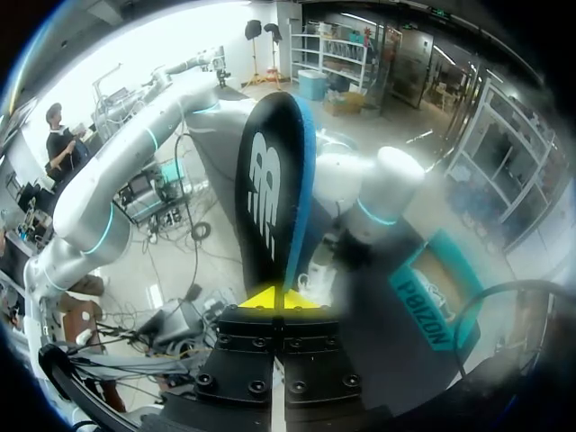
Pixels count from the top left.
Q: How far off is the spot at (440, 245) from whoever took this picture?
A) 1.3 ft
B) 1.9 ft
A: B
Q: How far away does the spot at (206, 286) sit from the point where this was shot?
A) 4.5 ft
B) 2.1 ft
A: A
Q: At what distance from the camera does the spot at (286, 67) appear?
A) 13.1 ft
B) 21.9 ft
A: A
Q: How far off is the spot at (228, 261) from whoever took this picture?
A) 8.0 ft
B) 4.9 ft
A: B
Q: Not the pixel distance, the real one: how far is the spot at (206, 286) from the spot at (286, 67)?
A) 8.6 ft
B) 17.8 ft
A: B
Q: Depth-wise, which is further back, the spot at (330, 73) or the spot at (256, 72)?
A) the spot at (256, 72)
B) the spot at (330, 73)
A: A
